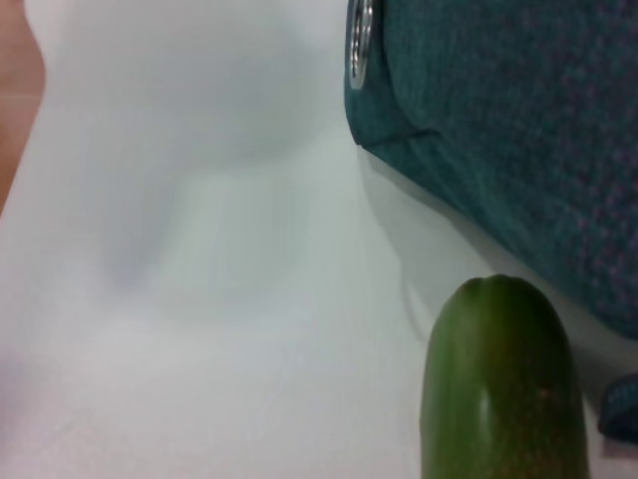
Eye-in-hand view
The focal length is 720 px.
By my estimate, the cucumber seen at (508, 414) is eighteen centimetres from the camera.
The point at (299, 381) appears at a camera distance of twenty-four centimetres.
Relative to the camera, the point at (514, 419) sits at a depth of eighteen centimetres.
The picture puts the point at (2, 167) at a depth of one hundred twenty-one centimetres.
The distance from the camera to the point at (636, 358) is twenty-three centimetres.
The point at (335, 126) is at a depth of twenty-eight centimetres.
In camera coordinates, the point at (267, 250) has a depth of twenty-six centimetres.
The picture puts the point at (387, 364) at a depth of twenty-four centimetres.
